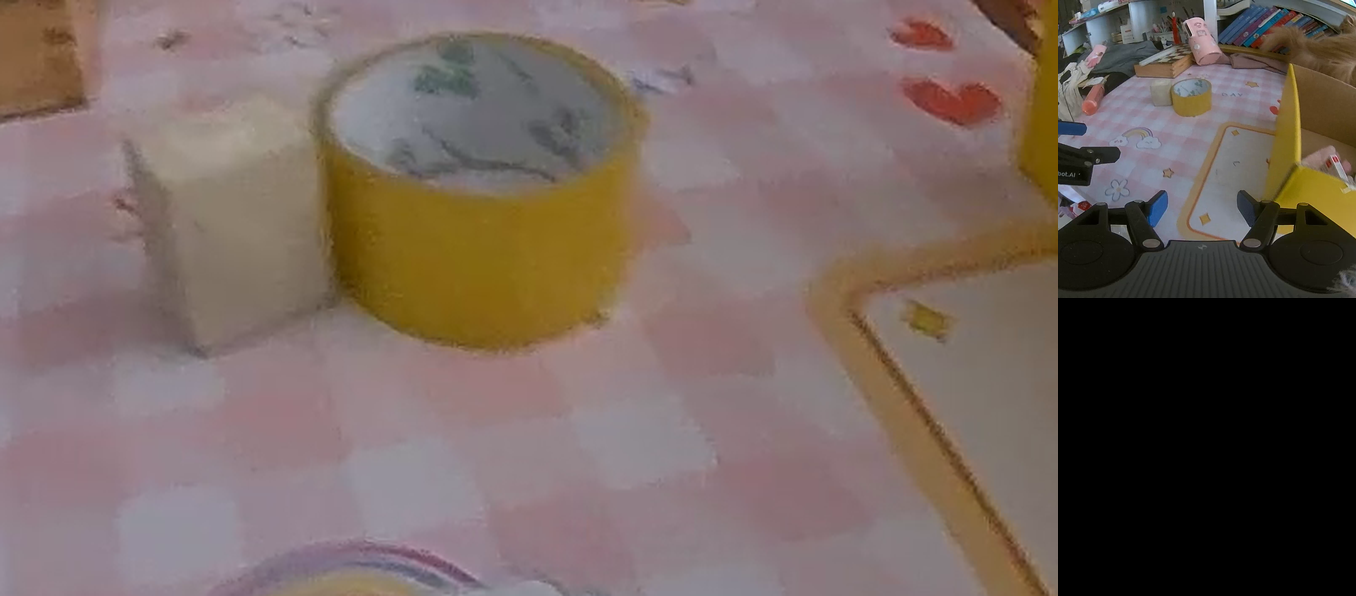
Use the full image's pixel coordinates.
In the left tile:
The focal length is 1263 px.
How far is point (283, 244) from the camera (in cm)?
30.3
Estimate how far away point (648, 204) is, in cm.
34.6
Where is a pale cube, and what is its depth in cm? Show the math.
Location: (231, 220)
Edge pixels: (210, 109), (262, 337)
Apparent size = √((262 − 210)² + (337 − 109)²) = 234 px
Physical size ≈ 5.8 cm
Distance = focal length × physical size ÷ apparent size = 1263 × 5.8 ÷ 234 = 31.3 cm
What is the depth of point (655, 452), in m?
0.28
